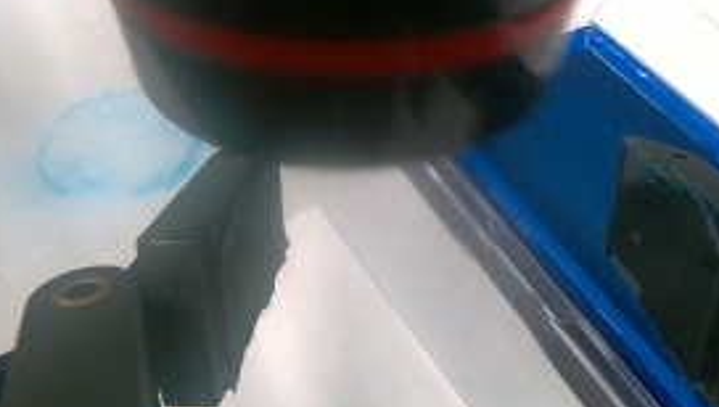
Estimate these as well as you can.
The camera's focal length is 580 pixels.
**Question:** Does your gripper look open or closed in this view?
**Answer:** Open, with the jaws apart

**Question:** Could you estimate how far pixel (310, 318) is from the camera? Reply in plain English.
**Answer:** Approximately 153 millimetres.

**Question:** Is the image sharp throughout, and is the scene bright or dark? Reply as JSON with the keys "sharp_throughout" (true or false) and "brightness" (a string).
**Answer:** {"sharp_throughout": false, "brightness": "bright"}

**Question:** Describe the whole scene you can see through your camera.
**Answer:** A dark rounded object with a red band fills the top of the view, above a pale surface with a faint light-blue ring mark on it. Dark gripper parts show at the lower left and the right. A blue tray or box with a clear plastic edge lies along the right side, and there is a white sheet near the bottom middle.

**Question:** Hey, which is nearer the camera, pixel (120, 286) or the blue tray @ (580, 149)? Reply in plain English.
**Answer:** Pixel (120, 286) is closer to the camera.

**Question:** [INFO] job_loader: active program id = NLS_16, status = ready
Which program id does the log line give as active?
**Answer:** NLS_16

